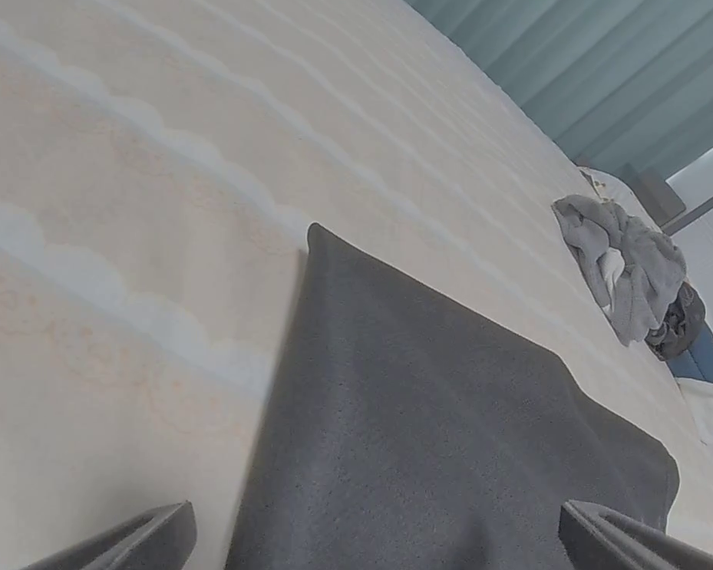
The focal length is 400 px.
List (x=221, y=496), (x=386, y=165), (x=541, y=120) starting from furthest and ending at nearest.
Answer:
(x=541, y=120) > (x=386, y=165) > (x=221, y=496)

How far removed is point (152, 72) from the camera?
0.17 metres

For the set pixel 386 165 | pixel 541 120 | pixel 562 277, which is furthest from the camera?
pixel 541 120

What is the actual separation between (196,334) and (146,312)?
0.02 m

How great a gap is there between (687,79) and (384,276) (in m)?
1.82

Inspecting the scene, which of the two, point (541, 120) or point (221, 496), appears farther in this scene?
point (541, 120)

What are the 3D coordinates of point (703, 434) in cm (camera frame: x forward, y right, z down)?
(51.1, 59.4, 24.6)

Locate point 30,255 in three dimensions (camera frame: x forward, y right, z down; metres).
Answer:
(0.095, -0.092, -0.010)

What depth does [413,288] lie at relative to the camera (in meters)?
0.19

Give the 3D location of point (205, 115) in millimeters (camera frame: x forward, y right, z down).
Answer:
(175, -71, -80)

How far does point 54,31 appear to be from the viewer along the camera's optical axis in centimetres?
14.3

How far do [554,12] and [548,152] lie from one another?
733 millimetres

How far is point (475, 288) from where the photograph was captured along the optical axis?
244mm

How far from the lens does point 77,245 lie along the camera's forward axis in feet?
0.35

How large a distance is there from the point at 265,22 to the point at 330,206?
0.643 ft

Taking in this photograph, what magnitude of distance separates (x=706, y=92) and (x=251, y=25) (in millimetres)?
1842

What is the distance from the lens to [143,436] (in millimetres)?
90

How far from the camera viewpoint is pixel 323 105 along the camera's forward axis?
254mm

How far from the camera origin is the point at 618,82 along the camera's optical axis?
1281 millimetres

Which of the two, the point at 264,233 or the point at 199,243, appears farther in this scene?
the point at 264,233

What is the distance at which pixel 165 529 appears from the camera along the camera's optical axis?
0.07m

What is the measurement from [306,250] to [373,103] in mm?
199

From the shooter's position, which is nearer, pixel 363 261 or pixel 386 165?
pixel 363 261
